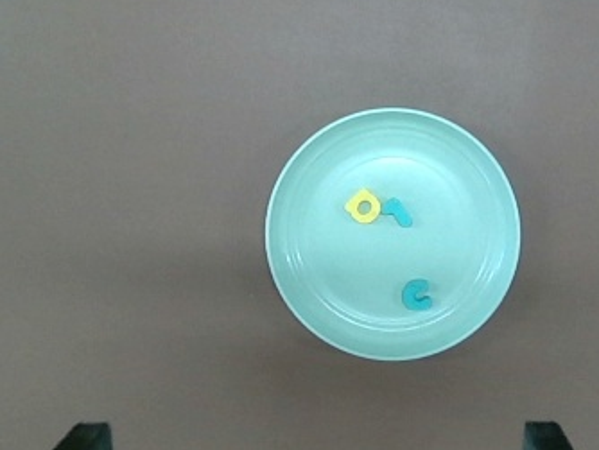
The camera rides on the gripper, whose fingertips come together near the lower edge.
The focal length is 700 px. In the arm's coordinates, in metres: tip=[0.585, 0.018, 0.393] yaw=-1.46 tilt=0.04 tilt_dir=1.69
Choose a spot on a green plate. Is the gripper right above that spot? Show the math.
Green plate: pixel (391, 212)
Spot straight below the gripper: (370, 209)
Offset right in the image ≈ 0.017 m
Offset up in the image ≈ -0.003 m
Image right, in the arm's axes = (cos(yaw), sin(yaw)) = (cos(-1.46), sin(-1.46)) = (0.111, -0.994)
Image up, in the arm's axes = (-sin(yaw), cos(yaw)) = (0.994, 0.111)
Move = offset right × image right + offset up × image up = 0.017 × (0.111, -0.994) + (-0.003) × (0.994, 0.111) = (-0.001, -0.017) m
New position = tip + move = (0.585, 0.018) + (-0.001, -0.017) = (0.584, 0.001) m
Length of the move = √((-0.001)² + (-0.017)²) = 0.017 m
Lined up (within 0.02 m)? 0.017 < 0.02, so yes
